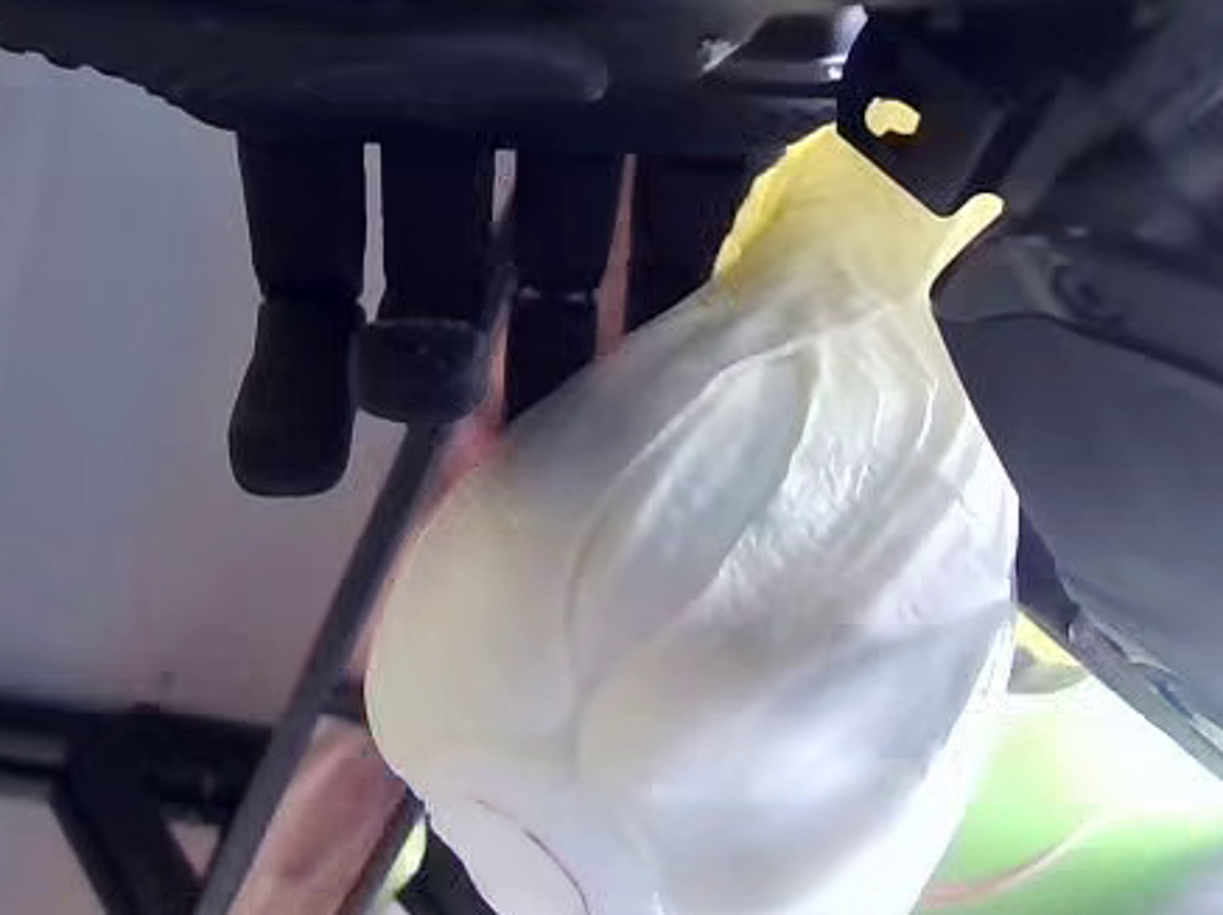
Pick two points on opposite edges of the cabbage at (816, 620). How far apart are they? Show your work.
Real span ≈ 5.9 cm
Opposite edges: (563, 390), (977, 767)
Apparent span = √((977 − 563)² + (767 − 390)²) = 560 px
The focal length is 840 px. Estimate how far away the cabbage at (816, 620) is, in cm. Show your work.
Distance from the camera = focal length × real span ÷ apparent span = 840 × 5.9 ÷ 560 = 8.8 cm
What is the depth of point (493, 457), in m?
0.104
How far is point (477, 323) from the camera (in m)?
0.131
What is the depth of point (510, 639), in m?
0.093
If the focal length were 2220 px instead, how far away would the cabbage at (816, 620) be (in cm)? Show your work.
Distance from the camera = focal length × real span ÷ apparent span = 2220 × 5.9 ÷ 560 = 23.4 cm
